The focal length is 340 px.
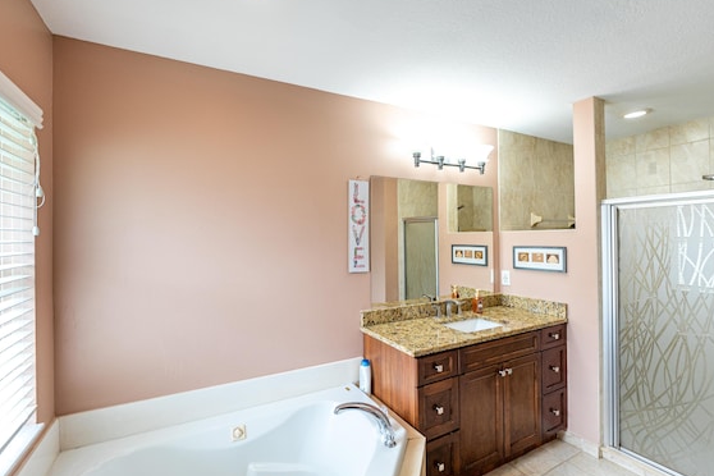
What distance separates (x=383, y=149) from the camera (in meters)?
2.37

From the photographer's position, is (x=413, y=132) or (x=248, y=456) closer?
(x=248, y=456)

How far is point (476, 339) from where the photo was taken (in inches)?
78.1

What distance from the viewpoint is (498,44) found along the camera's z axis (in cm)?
163

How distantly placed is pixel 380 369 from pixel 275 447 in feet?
2.33

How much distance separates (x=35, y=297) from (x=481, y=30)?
222cm

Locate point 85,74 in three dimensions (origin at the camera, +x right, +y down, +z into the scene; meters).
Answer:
(-1.28, -0.77, 1.59)

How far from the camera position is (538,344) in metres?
2.30

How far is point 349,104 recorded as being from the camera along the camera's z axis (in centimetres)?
224

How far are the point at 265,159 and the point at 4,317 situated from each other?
1282 mm

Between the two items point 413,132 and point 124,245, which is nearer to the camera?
point 124,245

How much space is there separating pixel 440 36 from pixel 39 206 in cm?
191

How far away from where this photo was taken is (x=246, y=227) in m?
1.93

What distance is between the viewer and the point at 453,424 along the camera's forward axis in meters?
1.91

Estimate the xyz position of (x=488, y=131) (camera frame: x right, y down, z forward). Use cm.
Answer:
(113, -92, 288)

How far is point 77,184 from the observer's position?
1.58m

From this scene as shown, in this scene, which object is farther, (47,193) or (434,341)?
(434,341)

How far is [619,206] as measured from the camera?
7.43 ft

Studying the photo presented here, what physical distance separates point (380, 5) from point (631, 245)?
215 cm

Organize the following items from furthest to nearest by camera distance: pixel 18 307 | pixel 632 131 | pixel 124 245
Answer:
1. pixel 632 131
2. pixel 124 245
3. pixel 18 307

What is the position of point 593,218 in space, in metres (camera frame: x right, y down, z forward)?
(1.62, -0.14, 2.31)

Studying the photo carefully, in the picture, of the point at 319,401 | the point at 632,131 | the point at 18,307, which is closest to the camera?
the point at 18,307

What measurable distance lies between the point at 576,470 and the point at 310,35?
2.94 meters
